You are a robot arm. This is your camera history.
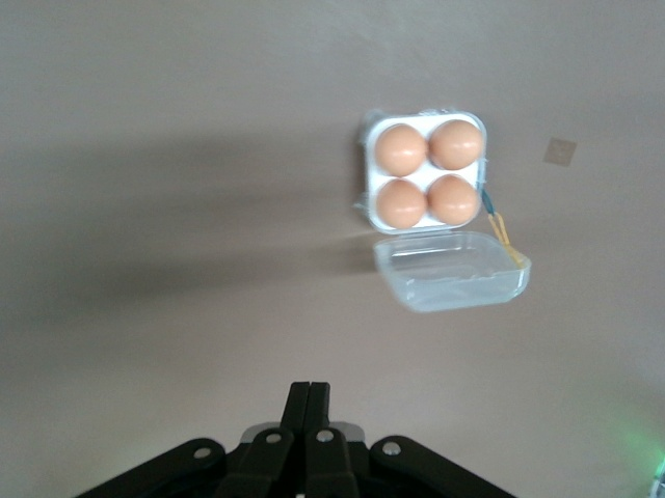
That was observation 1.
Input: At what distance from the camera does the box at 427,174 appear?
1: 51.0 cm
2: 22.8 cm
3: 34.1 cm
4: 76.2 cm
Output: 3: 34.1 cm
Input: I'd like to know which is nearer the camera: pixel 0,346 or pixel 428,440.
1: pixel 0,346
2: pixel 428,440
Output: 1: pixel 0,346
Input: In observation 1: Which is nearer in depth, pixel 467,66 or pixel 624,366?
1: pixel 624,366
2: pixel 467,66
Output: 2: pixel 467,66
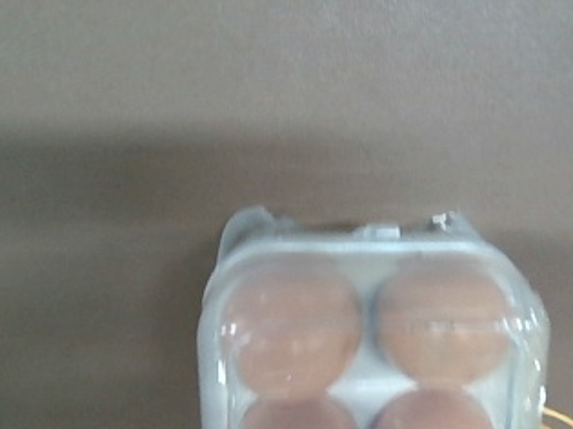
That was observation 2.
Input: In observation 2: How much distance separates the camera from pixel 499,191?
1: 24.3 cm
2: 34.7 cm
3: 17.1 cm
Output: 1: 24.3 cm
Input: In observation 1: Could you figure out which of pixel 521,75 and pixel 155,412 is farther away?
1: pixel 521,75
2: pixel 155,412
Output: 2: pixel 155,412
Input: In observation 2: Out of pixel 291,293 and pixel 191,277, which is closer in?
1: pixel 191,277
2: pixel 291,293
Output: 2: pixel 291,293
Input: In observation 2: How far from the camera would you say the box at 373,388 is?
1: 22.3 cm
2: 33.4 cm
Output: 1: 22.3 cm
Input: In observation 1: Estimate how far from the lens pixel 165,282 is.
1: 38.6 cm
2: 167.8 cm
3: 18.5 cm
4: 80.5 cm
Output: 1: 38.6 cm
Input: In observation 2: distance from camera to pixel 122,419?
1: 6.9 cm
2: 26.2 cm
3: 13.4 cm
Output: 2: 26.2 cm
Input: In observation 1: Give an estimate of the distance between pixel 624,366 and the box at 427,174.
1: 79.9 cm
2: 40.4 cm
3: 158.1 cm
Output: 2: 40.4 cm
